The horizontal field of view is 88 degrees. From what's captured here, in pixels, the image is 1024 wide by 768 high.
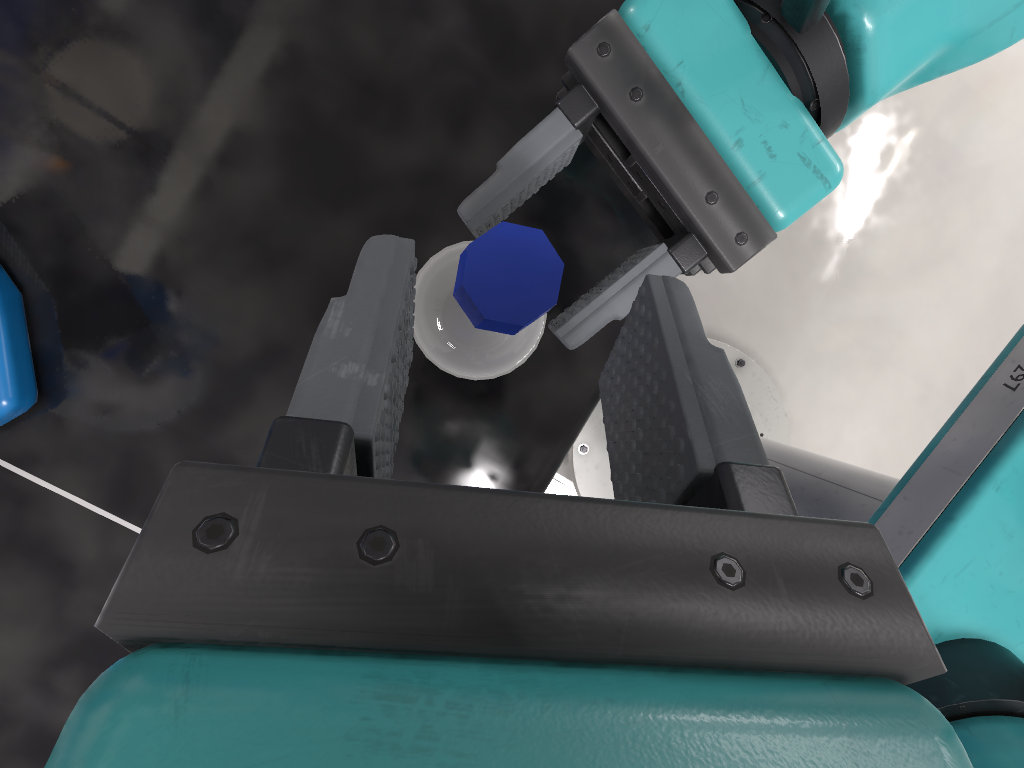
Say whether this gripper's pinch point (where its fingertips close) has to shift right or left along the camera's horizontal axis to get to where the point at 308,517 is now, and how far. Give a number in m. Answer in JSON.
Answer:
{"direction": "left", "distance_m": 0.025}

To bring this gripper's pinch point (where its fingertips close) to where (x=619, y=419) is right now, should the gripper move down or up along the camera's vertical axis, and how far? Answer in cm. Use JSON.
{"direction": "down", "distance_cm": 2.4}

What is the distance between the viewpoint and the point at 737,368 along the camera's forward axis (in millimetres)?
1252

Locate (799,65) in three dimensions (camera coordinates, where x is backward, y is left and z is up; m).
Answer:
(-0.173, -0.094, 0.104)

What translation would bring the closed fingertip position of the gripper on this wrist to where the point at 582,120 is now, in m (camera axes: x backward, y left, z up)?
(-0.054, -0.023, 0.076)

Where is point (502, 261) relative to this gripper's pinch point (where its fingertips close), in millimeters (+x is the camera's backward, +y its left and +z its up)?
(0, 4, 14)

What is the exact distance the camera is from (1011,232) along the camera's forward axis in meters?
1.358

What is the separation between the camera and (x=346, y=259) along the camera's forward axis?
31.2 centimetres

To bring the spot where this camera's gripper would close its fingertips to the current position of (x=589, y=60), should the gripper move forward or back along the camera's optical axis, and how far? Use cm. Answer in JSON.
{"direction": "forward", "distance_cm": 4.6}

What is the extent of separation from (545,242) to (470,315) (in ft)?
0.101

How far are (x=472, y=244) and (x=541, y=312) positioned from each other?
0.078ft

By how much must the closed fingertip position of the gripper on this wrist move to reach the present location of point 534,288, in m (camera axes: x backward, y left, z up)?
(-0.001, -0.004, 0.008)

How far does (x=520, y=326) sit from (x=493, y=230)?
24 mm

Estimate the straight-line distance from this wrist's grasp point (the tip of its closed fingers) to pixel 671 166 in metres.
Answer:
0.095

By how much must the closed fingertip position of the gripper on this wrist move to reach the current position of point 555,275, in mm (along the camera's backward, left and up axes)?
(-2, -9, 11)

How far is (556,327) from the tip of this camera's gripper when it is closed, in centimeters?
7.5

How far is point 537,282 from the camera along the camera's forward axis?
13.2cm

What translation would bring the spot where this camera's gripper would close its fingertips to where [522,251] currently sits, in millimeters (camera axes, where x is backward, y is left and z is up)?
(0, -1, 17)

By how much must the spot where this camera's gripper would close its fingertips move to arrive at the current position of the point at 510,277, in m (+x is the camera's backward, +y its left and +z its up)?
(0.000, 0.002, 0.010)

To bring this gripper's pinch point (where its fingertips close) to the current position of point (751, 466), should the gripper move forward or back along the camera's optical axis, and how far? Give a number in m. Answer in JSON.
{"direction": "back", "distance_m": 0.045}
